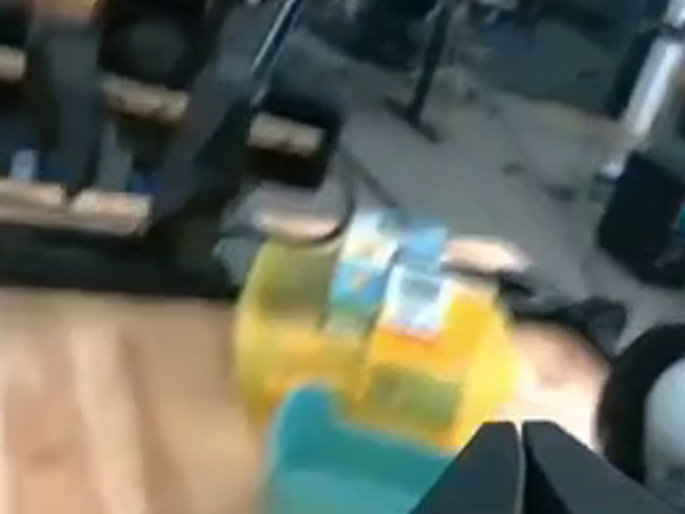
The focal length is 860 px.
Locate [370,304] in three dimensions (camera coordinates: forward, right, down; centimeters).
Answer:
(60.5, 2.1, 3.4)

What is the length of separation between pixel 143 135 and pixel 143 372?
188mm

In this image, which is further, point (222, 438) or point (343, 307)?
point (343, 307)

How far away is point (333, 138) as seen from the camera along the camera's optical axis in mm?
439

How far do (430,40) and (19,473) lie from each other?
4.510 metres

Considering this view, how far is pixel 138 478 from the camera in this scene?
1.551 ft

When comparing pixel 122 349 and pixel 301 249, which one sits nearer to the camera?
pixel 122 349

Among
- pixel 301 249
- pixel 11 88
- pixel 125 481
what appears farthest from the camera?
pixel 301 249

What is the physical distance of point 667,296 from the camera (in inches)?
133.40

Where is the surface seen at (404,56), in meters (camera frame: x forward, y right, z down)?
(4.804, 0.356, -1.095)

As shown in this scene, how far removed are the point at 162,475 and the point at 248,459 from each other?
0.054 meters

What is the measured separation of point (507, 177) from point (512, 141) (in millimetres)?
716

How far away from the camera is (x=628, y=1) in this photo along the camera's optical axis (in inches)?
190.78

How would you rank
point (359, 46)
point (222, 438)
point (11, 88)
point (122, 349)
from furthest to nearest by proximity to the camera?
point (359, 46) > point (122, 349) > point (222, 438) > point (11, 88)

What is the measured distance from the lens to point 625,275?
3474 millimetres

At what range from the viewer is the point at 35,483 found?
45.1cm

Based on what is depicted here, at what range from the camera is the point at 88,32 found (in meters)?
0.416

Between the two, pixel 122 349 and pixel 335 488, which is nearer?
pixel 335 488

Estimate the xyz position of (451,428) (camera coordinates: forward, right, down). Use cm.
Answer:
(55.5, 7.3, 11.3)

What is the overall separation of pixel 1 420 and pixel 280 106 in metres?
0.234

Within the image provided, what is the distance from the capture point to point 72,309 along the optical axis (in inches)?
24.23

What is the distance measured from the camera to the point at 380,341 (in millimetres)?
551

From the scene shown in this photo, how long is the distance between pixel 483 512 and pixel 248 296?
48.8 centimetres
